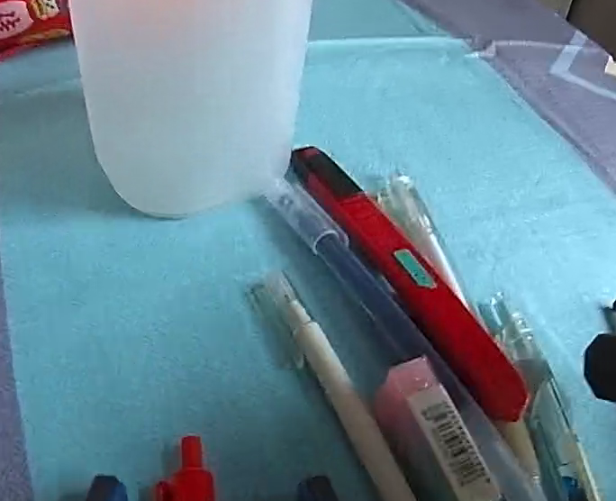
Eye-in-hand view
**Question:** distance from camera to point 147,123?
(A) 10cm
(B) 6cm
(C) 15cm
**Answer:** C

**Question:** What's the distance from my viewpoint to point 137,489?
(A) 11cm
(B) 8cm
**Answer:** A

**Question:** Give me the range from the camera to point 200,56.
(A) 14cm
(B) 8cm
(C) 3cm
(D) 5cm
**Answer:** A

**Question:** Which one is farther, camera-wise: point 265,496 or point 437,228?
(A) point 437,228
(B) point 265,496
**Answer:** A

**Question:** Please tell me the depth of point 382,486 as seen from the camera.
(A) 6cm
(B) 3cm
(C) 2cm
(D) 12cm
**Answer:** D

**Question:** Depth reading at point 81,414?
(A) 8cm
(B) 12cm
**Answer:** B

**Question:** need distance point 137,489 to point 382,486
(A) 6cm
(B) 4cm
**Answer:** A

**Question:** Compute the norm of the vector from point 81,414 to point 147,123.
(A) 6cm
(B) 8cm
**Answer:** B

